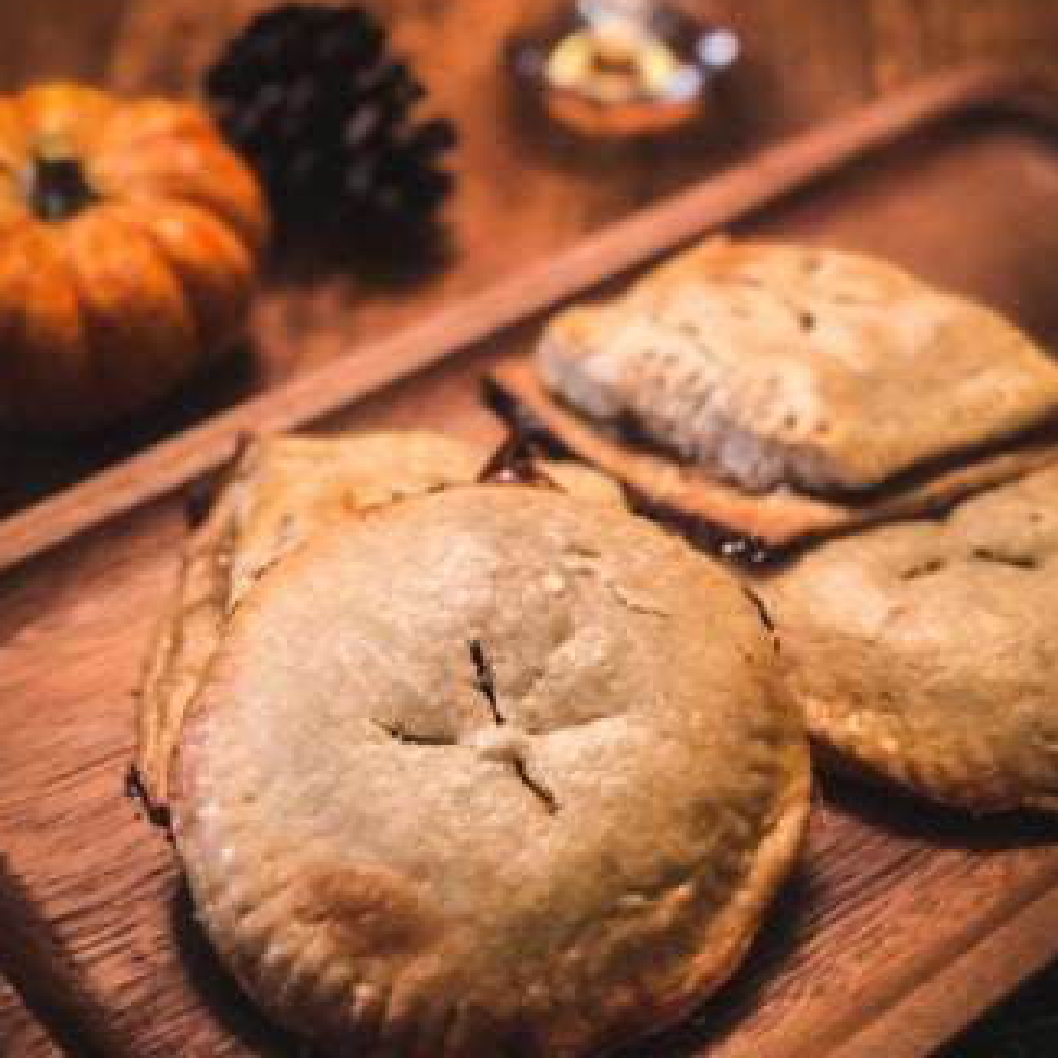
**Question:** Could you estimate how far the pine cone near (334, 132) is from the camera in inches? Leave out the unit.
**Answer:** 23

**Question:** Distance of the pine cone near (334, 132) relative to the glass base near (625, 53) in inches? Leave out the unit.
**Answer:** 4

**Question:** I'm trying to tell which is farther from the camera, the glass base near (625, 53) or the round hand pie near (491, 785).
**Answer:** glass base

**Question:** what depth is point (269, 997) at
Measure in inches. Leave out the unit.
**Answer:** 17

